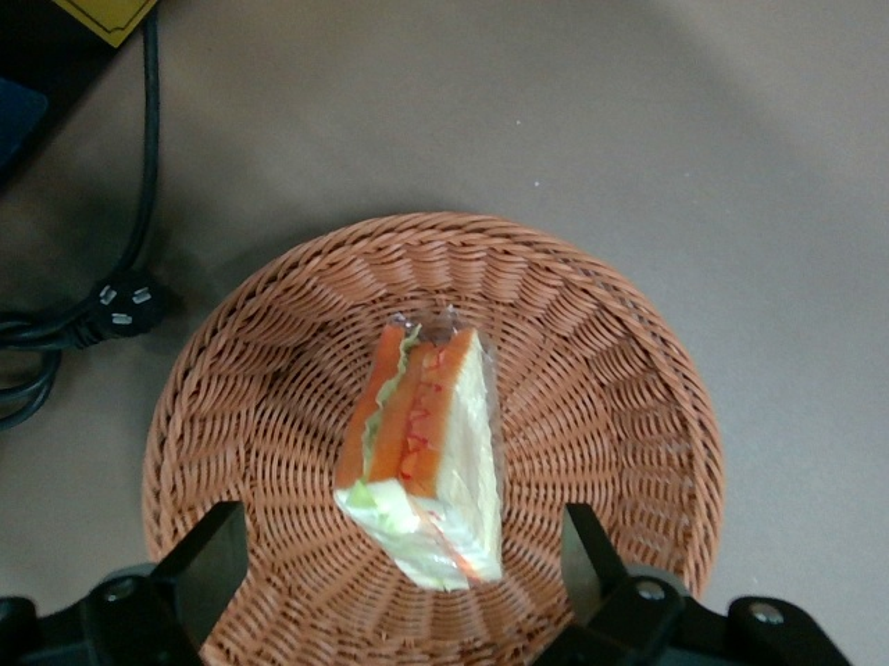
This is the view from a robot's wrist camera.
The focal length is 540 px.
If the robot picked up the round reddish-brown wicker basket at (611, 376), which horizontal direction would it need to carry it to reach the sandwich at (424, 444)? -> left
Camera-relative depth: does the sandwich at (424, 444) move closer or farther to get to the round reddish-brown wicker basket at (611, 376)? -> farther
